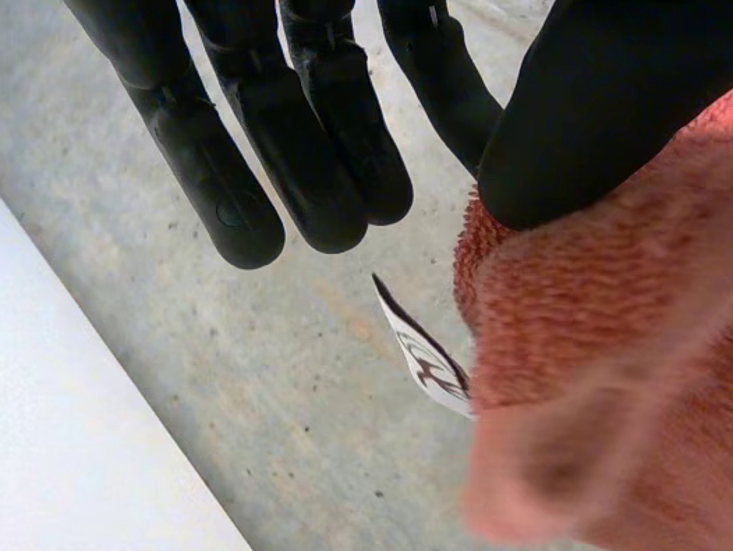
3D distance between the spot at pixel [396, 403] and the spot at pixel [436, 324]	0.08 m
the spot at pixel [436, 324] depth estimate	0.52 m
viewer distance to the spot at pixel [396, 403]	0.52 m
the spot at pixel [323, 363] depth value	0.55 m
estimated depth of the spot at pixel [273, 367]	0.56 m
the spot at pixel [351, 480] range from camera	0.51 m
